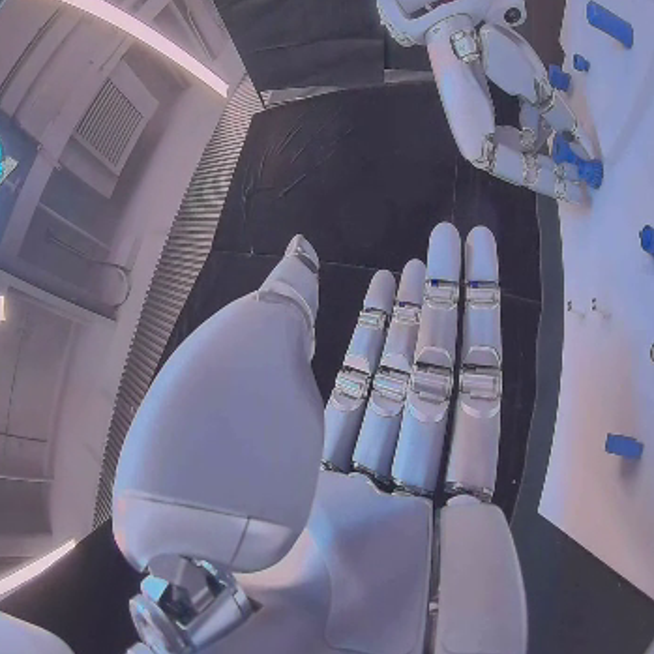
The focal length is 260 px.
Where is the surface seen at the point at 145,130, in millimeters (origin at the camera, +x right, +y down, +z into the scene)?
(-1619, -1457, 1666)

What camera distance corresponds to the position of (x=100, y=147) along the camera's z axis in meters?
1.357

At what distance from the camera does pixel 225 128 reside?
1.461 meters

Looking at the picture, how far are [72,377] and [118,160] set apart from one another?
4.901ft

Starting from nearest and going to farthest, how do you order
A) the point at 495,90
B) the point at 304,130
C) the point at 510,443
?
the point at 510,443 < the point at 495,90 < the point at 304,130

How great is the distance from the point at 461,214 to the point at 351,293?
0.404 metres

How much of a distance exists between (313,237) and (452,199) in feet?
1.601

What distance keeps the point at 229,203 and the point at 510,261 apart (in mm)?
1171

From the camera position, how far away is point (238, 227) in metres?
1.065

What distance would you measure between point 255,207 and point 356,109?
587 mm

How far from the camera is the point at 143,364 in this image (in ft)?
3.736

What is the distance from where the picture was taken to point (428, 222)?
29.46 inches

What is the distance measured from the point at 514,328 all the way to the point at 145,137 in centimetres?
279.2

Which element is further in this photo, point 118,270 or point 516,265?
point 118,270

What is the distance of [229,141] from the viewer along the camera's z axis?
1386 millimetres

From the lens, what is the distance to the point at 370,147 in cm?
91.0

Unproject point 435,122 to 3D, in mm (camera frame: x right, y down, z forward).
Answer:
(434, -624, 822)

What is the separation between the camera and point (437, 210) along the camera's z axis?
74.2cm

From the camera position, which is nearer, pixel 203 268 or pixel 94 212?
pixel 203 268

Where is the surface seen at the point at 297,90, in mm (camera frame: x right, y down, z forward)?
(-144, -1071, 1197)

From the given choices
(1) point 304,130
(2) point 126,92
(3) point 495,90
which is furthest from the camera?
(2) point 126,92

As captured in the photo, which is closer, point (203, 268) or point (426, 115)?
point (426, 115)

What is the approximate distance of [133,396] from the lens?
1.105 m
